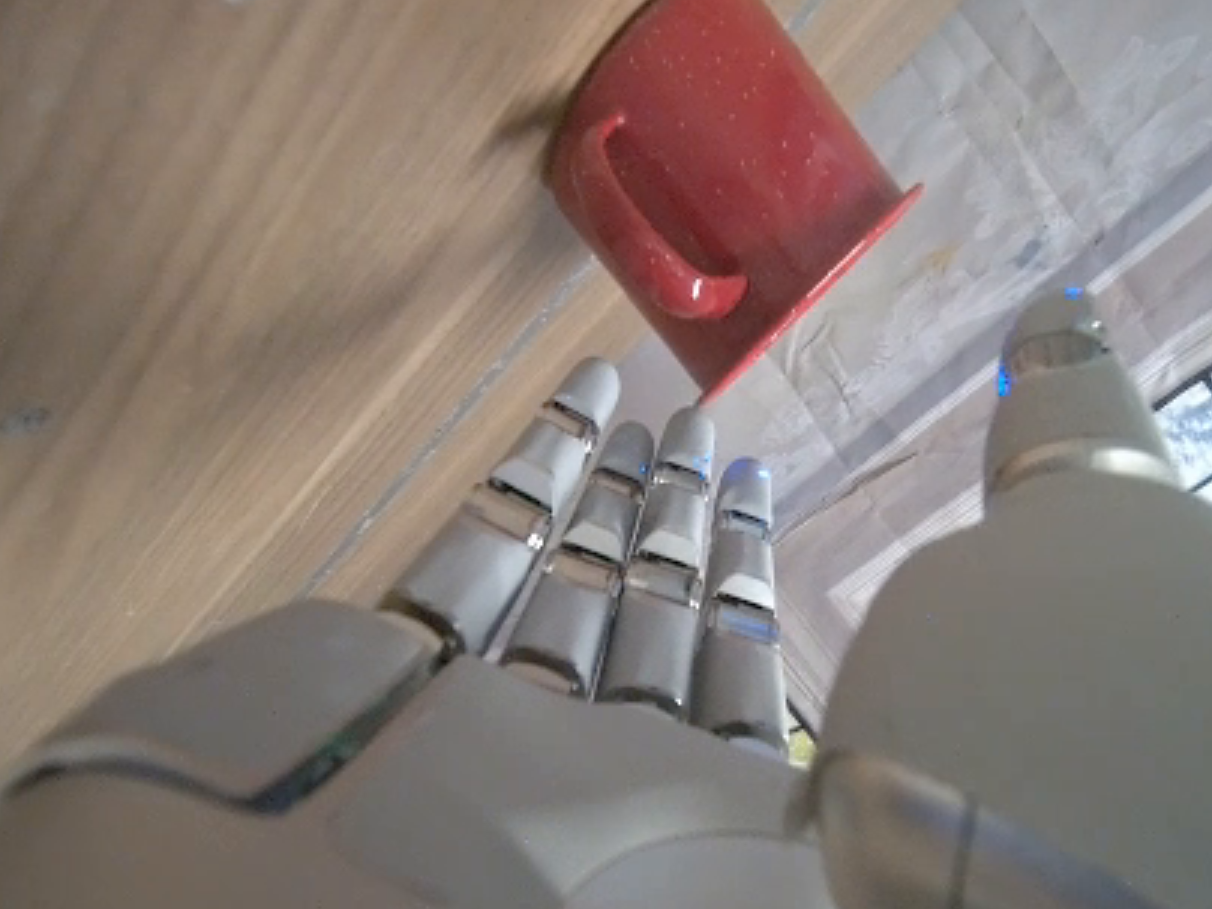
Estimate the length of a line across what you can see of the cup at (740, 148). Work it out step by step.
Physical size ≈ 7.3 cm
Opposite edges: (606, 263), (819, 82)
Size in pixels = sqrt((819 - 606)^2 + (263 - 82)^2) = 280 px
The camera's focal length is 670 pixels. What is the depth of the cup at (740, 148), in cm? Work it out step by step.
Distance from the camera = focal length * physical size / size in pixels = 670 * 7.3 / 280 = 17.5 cm
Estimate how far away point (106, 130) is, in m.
0.095
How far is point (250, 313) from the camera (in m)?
0.149
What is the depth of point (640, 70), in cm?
16.9
